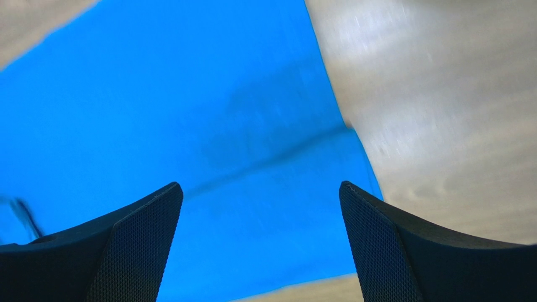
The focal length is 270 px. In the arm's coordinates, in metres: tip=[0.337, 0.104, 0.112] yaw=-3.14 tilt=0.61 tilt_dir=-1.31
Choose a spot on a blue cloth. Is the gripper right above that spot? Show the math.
Blue cloth: at (220, 113)
Spot straight below the gripper: (284, 145)
Error right in the picture ≈ -0.057 m
Error up in the picture ≈ 0.028 m
Picture right, in the arm's axes = (cos(yaw), sin(yaw)) = (cos(-3.14), sin(-3.14)) = (-1.000, -0.002)
Picture up, in the arm's axes = (-sin(yaw), cos(yaw)) = (0.002, -1.000)
Move = error right × picture right + error up × picture up = -0.057 × (-1.000, -0.002) + 0.028 × (0.002, -1.000) = (0.057, -0.028) m
Goal = tip + move = (0.337, 0.104) + (0.057, -0.028) = (0.394, 0.076) m
Length of the move = √(0.057² + (-0.028)²) = 0.064 m
Lined up (within 0.02 m)? 0.064 ≥ 0.02, so no
